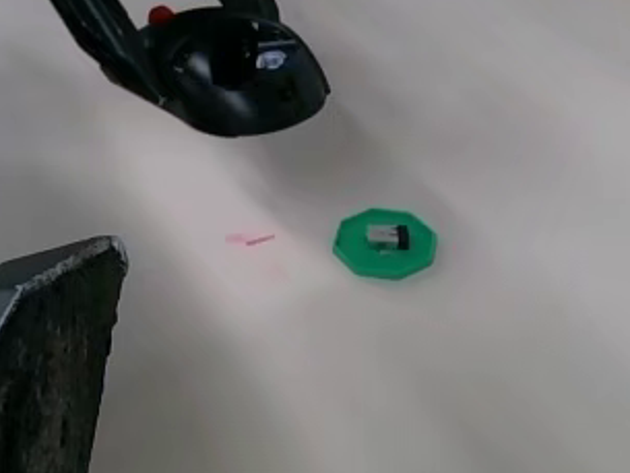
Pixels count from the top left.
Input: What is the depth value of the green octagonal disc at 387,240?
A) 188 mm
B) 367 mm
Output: B
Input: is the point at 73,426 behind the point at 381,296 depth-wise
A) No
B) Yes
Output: A
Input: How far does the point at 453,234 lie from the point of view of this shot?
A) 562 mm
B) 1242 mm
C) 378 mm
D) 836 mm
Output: C
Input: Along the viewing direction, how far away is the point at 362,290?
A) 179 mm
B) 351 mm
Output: B
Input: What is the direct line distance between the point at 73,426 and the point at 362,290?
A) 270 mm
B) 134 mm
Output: A
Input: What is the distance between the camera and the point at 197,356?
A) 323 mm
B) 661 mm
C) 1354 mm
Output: A
